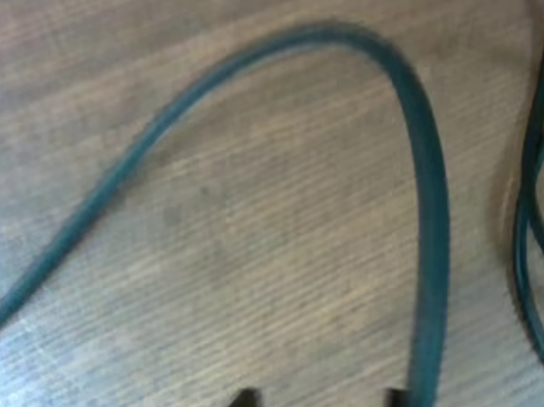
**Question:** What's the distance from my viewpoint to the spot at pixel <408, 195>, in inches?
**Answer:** roughly 5.8 inches

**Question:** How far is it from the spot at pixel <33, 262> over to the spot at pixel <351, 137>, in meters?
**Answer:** roughly 0.089 meters

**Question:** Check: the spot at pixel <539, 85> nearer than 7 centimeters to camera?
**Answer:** no

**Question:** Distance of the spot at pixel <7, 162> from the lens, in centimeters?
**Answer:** roughly 15.3 centimeters

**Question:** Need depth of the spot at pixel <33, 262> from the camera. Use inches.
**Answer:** roughly 5.9 inches

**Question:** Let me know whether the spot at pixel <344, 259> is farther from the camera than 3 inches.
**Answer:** yes

